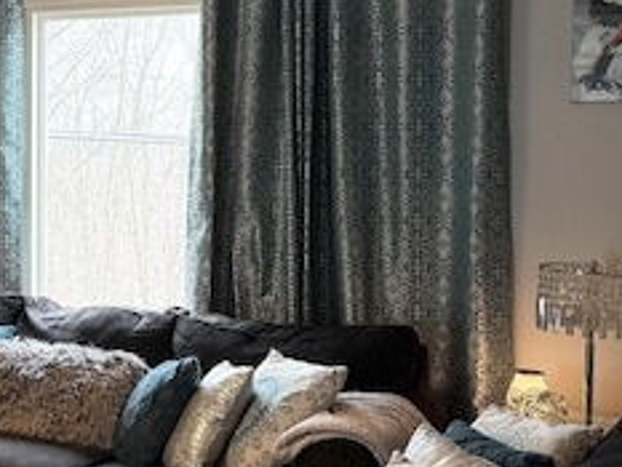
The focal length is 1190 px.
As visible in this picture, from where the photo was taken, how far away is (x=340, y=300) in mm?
4421

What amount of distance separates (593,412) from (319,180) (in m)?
1.25

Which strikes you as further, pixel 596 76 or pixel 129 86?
pixel 129 86

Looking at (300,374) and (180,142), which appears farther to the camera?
(180,142)

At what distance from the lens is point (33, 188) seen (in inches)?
199

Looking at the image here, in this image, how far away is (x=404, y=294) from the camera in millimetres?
4321

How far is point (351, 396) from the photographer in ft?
12.6

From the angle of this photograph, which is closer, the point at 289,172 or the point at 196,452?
the point at 196,452

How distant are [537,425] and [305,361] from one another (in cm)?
112

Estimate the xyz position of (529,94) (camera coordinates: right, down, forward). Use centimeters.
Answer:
(74, -48, 420)

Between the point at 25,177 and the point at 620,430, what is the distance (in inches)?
126

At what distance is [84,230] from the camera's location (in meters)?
4.98

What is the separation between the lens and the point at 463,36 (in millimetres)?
4232

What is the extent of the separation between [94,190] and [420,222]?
1.47 metres

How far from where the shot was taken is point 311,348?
4103 millimetres

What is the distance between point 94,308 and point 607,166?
6.41 ft

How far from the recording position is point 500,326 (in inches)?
166

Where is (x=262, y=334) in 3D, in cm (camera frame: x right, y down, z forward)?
(-17, 36, 421)

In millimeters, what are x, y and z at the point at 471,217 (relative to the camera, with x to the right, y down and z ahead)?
(547, -55, 4231)

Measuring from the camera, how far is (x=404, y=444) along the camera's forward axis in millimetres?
3619

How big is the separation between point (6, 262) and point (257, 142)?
1.30 meters
